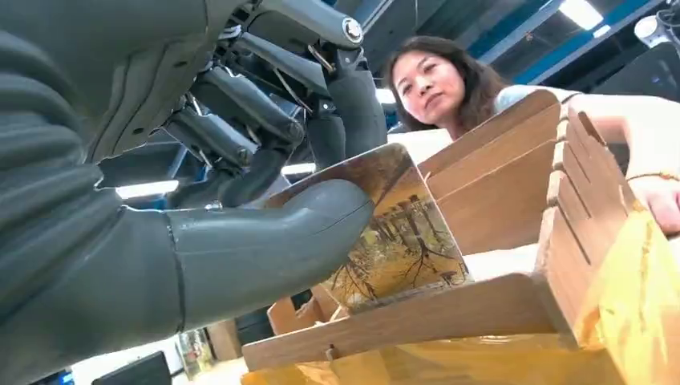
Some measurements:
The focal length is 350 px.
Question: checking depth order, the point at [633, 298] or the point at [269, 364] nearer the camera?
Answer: point at [633, 298]

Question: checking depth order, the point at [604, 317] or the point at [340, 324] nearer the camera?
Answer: point at [604, 317]

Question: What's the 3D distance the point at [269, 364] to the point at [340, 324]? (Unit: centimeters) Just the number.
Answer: 6.6

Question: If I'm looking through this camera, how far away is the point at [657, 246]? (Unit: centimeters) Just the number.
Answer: 16.3

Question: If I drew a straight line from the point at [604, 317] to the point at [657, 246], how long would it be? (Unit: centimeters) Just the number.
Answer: 11.1

